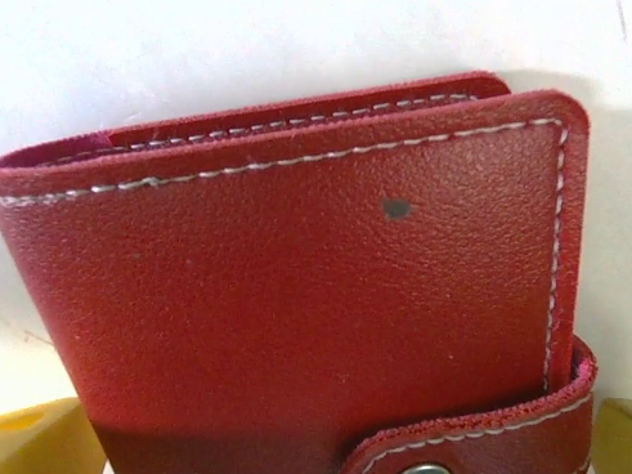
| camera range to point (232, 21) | 7 centimetres |
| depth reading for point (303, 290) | 6 centimetres |
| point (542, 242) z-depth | 6 centimetres |
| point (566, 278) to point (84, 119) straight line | 7 centimetres |
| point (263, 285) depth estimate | 6 centimetres |
